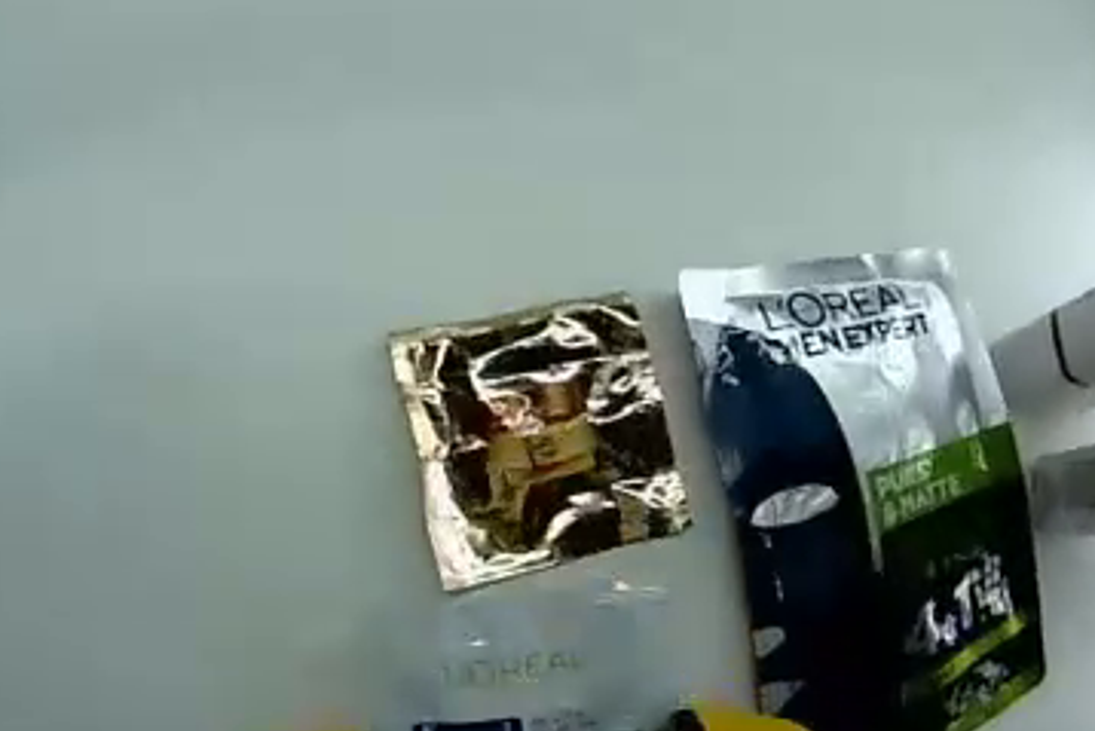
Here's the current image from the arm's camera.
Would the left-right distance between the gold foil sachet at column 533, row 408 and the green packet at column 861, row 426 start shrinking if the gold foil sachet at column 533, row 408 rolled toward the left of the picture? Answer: no
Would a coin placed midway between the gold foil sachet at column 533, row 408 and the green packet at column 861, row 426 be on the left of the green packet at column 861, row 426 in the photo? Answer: yes
